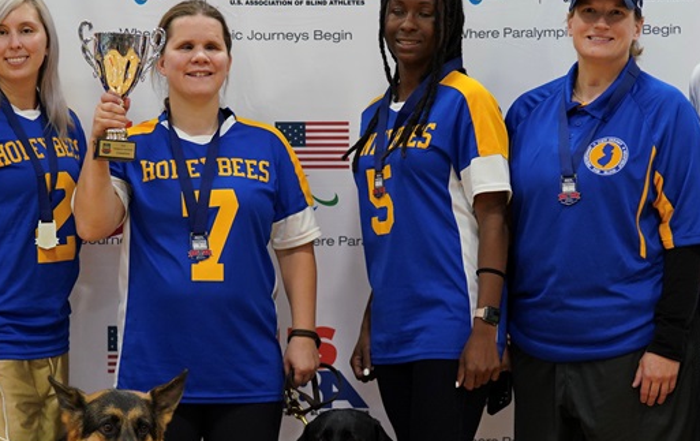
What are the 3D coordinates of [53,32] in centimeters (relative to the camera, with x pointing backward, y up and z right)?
(-358, 57, -89)

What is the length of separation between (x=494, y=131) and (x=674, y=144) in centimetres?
49

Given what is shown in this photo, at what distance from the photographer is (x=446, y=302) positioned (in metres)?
3.42

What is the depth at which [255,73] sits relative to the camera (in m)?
4.02

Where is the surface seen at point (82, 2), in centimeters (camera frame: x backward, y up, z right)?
(-396, 73, -89)

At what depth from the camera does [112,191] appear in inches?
129

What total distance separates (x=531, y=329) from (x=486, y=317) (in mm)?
137

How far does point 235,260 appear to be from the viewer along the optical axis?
337 centimetres

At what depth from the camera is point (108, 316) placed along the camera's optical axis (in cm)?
394

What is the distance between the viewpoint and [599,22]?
133 inches

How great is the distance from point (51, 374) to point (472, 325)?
1254 millimetres

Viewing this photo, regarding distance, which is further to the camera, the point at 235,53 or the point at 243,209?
the point at 235,53

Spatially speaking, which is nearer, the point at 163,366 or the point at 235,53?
the point at 163,366

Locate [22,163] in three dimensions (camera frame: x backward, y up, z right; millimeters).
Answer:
(-3437, 170, -958)

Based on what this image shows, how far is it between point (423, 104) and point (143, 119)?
39.3 inches

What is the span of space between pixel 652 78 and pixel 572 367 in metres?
0.84

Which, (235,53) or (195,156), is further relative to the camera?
(235,53)

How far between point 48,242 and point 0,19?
26.5 inches

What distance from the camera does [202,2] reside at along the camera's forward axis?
3.48 meters

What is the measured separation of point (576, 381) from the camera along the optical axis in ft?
11.0

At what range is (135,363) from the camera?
11.0 ft
